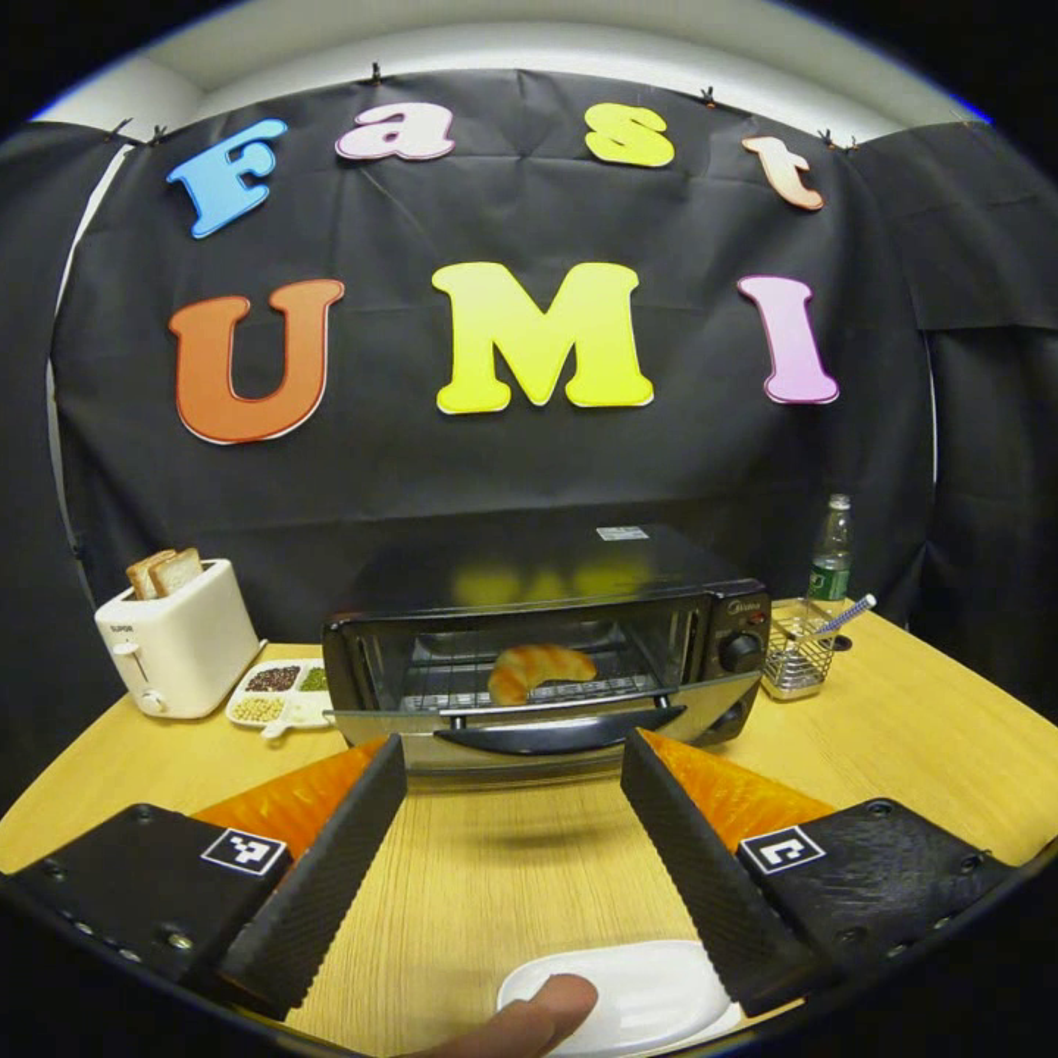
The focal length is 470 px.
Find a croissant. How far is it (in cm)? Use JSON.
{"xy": [542, 670], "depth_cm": 36.7}
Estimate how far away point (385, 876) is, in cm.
23.2
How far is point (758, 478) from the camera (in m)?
0.68
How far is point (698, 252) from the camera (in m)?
0.62
